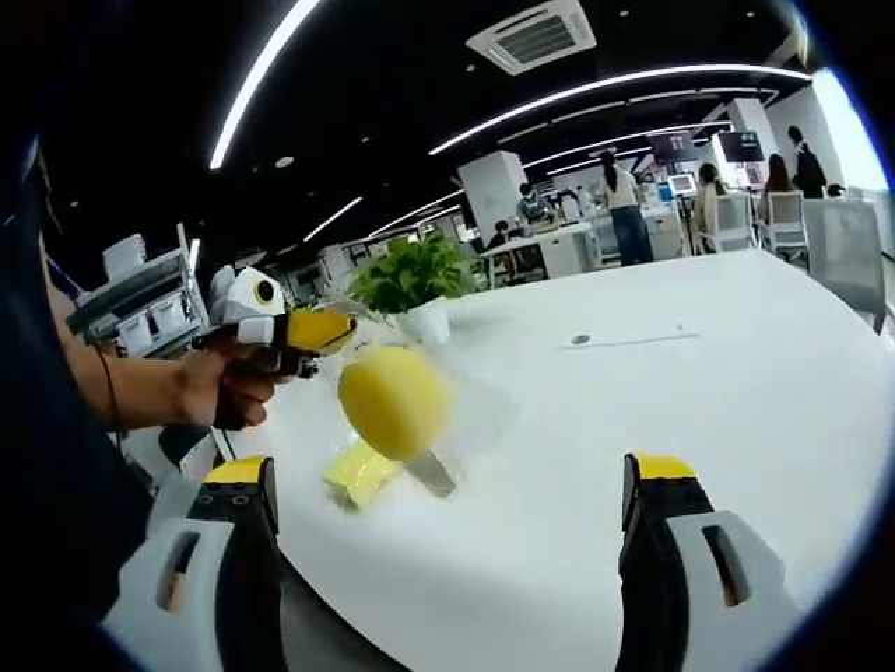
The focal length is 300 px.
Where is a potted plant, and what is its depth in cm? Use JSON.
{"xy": [406, 283], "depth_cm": 73.6}
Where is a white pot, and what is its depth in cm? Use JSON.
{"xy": [424, 322], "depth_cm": 82.0}
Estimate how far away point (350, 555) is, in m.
0.253
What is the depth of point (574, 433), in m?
0.337
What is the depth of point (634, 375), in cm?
38.6
